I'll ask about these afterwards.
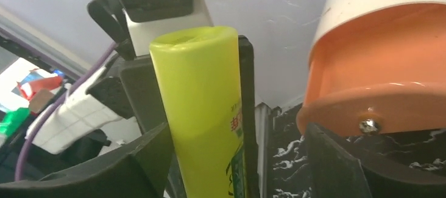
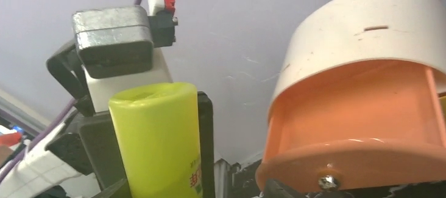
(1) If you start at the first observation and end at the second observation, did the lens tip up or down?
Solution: up
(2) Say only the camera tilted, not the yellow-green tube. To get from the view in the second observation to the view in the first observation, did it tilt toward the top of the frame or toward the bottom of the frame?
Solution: toward the bottom of the frame
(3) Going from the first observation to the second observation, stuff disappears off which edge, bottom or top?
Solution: bottom
